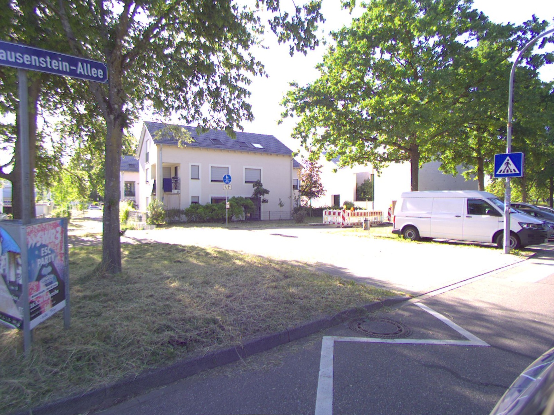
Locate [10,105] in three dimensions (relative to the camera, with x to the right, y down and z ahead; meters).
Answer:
(-5.30, -1.95, 6.49)

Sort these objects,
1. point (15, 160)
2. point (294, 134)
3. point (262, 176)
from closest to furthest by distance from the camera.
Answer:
point (15, 160), point (294, 134), point (262, 176)

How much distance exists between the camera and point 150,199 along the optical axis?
33.1 m

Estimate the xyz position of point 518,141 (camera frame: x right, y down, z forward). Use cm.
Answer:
(1754, -465, 2613)

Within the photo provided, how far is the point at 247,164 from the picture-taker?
35.0 m

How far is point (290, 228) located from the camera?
64.0 ft

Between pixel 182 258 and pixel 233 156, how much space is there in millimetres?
26552

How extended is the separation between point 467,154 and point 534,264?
19277mm

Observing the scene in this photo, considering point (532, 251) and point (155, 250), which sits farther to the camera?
point (532, 251)

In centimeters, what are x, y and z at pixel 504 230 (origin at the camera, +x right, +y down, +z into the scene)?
(751, 72, 1191)

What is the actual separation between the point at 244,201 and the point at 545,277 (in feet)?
82.4

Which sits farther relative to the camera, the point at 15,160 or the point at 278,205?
the point at 278,205

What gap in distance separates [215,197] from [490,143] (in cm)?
2341

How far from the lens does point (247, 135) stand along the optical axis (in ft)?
127

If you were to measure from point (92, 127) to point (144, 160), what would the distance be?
18897 millimetres

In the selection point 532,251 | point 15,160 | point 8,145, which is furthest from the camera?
point 8,145

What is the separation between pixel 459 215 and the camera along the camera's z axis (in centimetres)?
1349

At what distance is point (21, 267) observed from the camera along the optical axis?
6598mm

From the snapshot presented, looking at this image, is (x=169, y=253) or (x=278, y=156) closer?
(x=169, y=253)

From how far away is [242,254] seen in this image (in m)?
9.59

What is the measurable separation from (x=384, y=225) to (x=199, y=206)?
15365 millimetres

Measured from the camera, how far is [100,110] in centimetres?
559

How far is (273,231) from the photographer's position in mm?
17894
